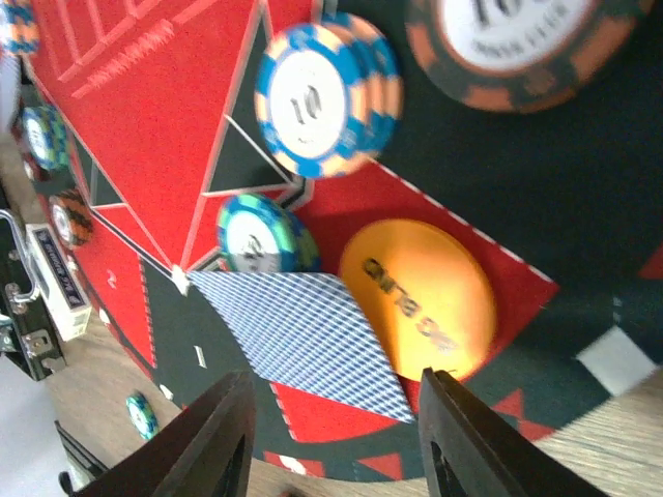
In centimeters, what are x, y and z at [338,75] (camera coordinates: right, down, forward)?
(0.2, -4.3, 10.1)

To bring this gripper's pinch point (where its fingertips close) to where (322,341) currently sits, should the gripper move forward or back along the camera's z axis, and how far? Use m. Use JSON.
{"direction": "forward", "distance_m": 0.039}

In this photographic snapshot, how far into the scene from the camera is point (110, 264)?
281 mm

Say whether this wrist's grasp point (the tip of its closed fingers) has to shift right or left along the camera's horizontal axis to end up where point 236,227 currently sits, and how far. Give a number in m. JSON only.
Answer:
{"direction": "left", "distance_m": 0.034}

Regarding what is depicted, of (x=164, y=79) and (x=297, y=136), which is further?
(x=164, y=79)

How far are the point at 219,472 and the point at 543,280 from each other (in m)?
0.079

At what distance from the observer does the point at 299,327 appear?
137 mm

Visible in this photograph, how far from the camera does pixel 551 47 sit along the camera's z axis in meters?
0.068

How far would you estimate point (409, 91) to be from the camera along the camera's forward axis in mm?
101

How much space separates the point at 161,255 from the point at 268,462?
0.406 feet

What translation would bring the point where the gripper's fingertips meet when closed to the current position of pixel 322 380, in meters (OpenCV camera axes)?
(-0.004, 0.014, 0.054)

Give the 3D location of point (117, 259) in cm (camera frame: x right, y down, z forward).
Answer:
(-14.2, 0.7, 26.9)

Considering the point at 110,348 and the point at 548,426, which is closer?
the point at 548,426

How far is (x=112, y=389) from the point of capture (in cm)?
38.3

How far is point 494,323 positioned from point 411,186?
4.1cm

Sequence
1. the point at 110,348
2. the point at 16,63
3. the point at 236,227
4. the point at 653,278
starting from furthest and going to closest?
the point at 110,348 → the point at 16,63 → the point at 236,227 → the point at 653,278

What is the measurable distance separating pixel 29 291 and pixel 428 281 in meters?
0.516

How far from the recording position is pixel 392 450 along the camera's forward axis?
0.142 m

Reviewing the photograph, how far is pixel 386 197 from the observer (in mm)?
114

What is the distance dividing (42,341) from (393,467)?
1.594 ft

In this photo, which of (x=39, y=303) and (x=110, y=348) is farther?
(x=39, y=303)

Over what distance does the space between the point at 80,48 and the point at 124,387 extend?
0.271 meters

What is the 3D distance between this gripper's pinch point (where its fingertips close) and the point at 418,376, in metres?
0.034

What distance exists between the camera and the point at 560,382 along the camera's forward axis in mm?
95

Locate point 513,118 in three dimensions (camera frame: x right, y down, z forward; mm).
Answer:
(40, -28, 87)

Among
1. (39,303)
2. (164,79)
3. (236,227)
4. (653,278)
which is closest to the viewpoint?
(653,278)

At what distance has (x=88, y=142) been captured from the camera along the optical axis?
246 millimetres
